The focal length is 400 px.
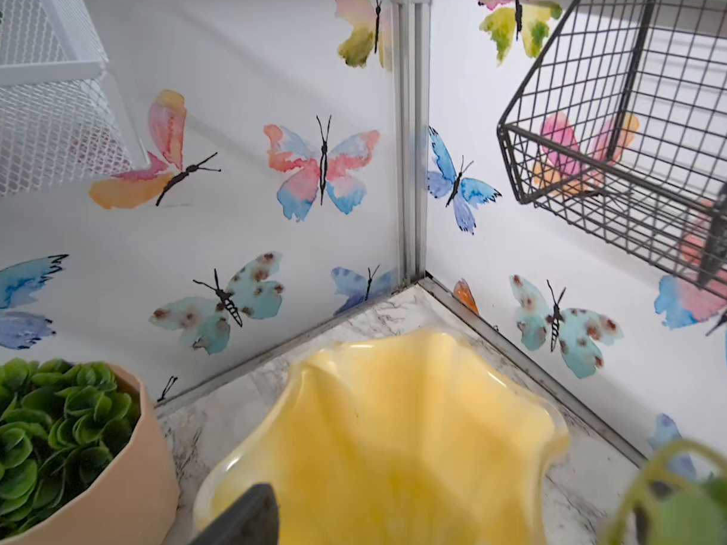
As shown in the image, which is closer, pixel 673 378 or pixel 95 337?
pixel 673 378

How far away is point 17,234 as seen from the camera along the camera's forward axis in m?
0.406

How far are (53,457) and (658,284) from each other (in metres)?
0.471

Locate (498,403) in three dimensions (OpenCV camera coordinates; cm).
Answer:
(6.6, 5.9, 18.2)

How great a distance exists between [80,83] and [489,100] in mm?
346

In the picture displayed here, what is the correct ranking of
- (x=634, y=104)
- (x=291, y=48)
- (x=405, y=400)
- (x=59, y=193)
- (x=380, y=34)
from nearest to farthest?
(x=405, y=400) < (x=634, y=104) < (x=59, y=193) < (x=291, y=48) < (x=380, y=34)

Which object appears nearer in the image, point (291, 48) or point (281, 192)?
point (291, 48)

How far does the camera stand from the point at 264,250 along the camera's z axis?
52.7 cm

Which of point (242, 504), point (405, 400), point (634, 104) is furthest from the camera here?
point (634, 104)

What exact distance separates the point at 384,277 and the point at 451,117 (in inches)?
10.00

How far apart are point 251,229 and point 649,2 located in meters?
0.431

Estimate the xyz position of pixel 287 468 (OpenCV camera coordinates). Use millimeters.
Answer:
(-30, 77, 176)

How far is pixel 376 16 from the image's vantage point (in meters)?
0.456

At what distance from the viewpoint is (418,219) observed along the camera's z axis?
59.6 centimetres

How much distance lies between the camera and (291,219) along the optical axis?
52.5 cm

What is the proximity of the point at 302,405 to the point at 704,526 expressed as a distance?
6.11 inches

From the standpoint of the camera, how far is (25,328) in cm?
44.0

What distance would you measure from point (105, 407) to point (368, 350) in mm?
235

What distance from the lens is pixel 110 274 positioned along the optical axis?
1.495 feet

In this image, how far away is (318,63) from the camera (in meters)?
0.456

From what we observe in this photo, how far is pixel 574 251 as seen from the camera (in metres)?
0.383

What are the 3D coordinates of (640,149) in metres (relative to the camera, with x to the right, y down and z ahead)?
(0.225, -0.094, 0.289)

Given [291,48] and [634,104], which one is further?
[291,48]
